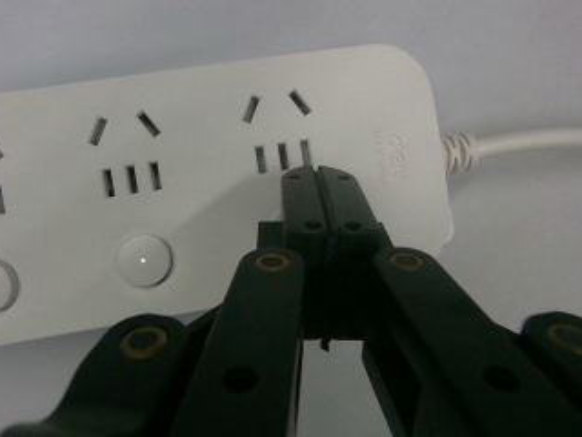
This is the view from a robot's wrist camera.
For this image, determine the depth of pixel 290,60.
(A) 11.3 centimetres
(B) 16.0 centimetres
(C) 22.6 centimetres

A

how far apart pixel 551,19 and pixel 290,60
(A) 11.3 centimetres
(B) 23.8 centimetres

A

For this image, determine the depth of pixel 310,119.
(A) 11.4 centimetres
(B) 3.1 centimetres
(C) 5.9 centimetres
(D) 21.7 centimetres

A

Range to the strip at 175,182?
(A) 6.3 centimetres
(B) 11.0 centimetres

B

Depth of pixel 6,221 minus depth of pixel 408,303?
(A) 1.2 centimetres
(B) 2.2 centimetres
(C) 4.0 centimetres
(D) 7.3 centimetres

C

Where along the depth axis is pixel 171,308, counting from the camera?
(A) 11.1 centimetres
(B) 19.8 centimetres
(C) 3.5 centimetres
(D) 6.2 centimetres

A

How far is pixel 551,19 from where the picture was taken?
(A) 27.0 centimetres
(B) 15.2 centimetres

B

Distance, the strip at 175,182 to pixel 391,299?
(A) 6.9 centimetres
(B) 20.6 centimetres
(C) 12.0 centimetres
(D) 35.6 centimetres

A

